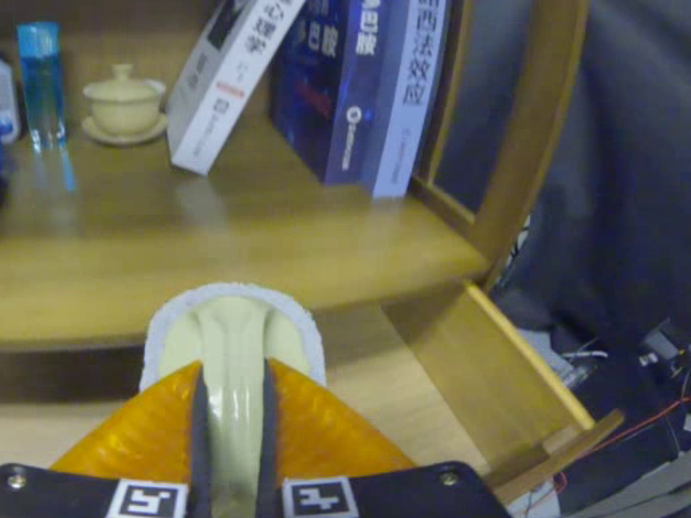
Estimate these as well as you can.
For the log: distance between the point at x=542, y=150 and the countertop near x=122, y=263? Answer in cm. 26.9 cm
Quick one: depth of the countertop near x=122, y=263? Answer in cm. 23.7 cm
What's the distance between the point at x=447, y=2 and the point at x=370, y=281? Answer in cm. 23.8 cm
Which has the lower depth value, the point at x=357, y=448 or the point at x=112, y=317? the point at x=357, y=448
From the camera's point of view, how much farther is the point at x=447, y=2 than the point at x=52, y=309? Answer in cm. 7.5 cm
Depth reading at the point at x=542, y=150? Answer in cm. 24.9 cm
